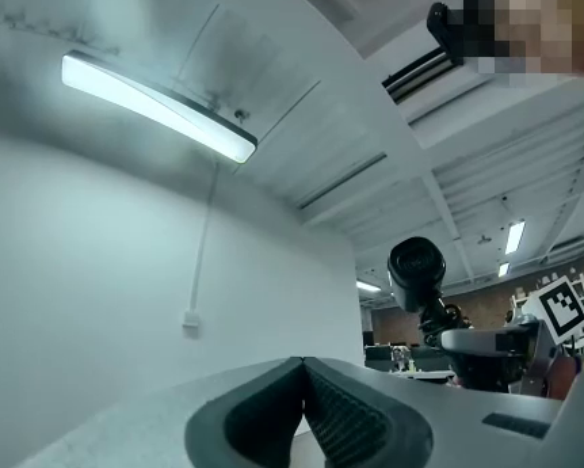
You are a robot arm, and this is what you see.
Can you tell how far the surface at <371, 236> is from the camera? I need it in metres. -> 2.96 m
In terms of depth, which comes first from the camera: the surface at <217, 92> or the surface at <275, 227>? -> the surface at <217, 92>
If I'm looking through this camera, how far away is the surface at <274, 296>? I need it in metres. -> 1.66 m
